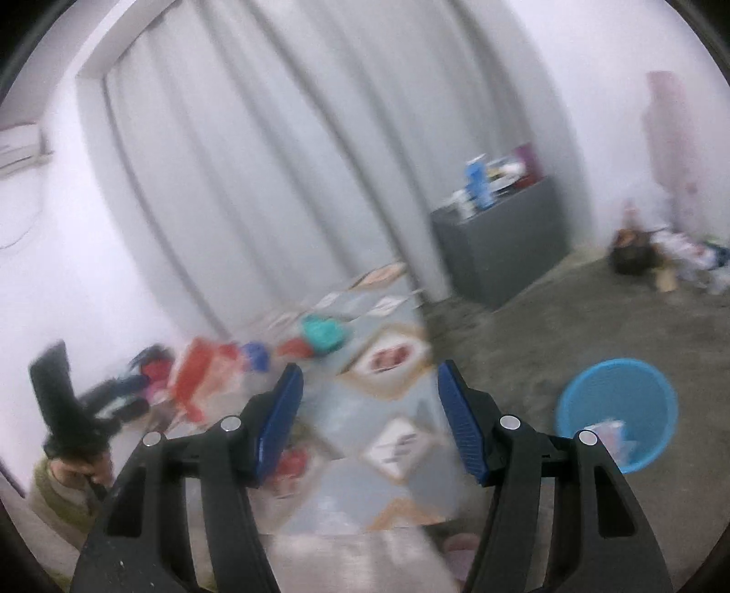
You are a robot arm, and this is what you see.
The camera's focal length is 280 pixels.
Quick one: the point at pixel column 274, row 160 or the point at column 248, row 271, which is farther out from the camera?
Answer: The point at column 248, row 271.
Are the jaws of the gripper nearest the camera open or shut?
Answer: Open
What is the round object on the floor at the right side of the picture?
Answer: A shallow blue basin
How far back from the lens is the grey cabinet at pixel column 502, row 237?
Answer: Around 37.7 in.
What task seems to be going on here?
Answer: Someone seems to be using hand-held grippers to handle or sort the pile of clothes or cloth on the bed.
